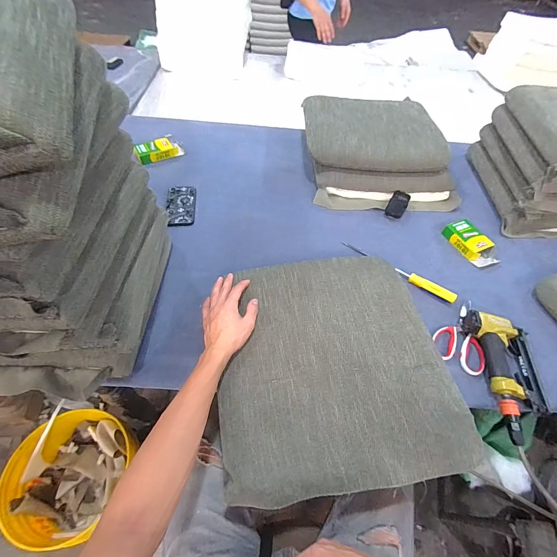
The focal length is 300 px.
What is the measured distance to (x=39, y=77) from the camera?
294 millimetres

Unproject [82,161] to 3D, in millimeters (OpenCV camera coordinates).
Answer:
(-237, -141, 364)

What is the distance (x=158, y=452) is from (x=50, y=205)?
332 mm

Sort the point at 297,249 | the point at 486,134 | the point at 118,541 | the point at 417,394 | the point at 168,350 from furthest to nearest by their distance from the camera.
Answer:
the point at 486,134 → the point at 297,249 → the point at 168,350 → the point at 417,394 → the point at 118,541

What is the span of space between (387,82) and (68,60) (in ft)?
6.452

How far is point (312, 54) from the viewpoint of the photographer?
191.2 centimetres

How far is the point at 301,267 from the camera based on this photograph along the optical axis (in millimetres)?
686

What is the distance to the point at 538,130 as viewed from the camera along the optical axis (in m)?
0.833

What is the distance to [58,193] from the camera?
0.313m

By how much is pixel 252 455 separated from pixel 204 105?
168.7 centimetres

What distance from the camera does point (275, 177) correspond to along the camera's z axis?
987mm

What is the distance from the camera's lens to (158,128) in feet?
3.582

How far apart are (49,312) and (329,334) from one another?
17.87 inches

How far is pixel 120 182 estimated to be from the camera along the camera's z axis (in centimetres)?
54.0

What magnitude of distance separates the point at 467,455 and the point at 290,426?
0.940 ft

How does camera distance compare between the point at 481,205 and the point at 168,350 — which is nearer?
the point at 168,350

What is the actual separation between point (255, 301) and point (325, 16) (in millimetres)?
1976

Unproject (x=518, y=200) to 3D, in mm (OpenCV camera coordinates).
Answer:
(687, -222, 864)

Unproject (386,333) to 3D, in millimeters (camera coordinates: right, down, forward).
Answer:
(215, 110, 605)

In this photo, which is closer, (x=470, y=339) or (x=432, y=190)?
(x=470, y=339)

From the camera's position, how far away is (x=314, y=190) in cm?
95.8

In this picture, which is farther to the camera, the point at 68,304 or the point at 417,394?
the point at 417,394

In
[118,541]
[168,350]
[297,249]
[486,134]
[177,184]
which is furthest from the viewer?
[486,134]
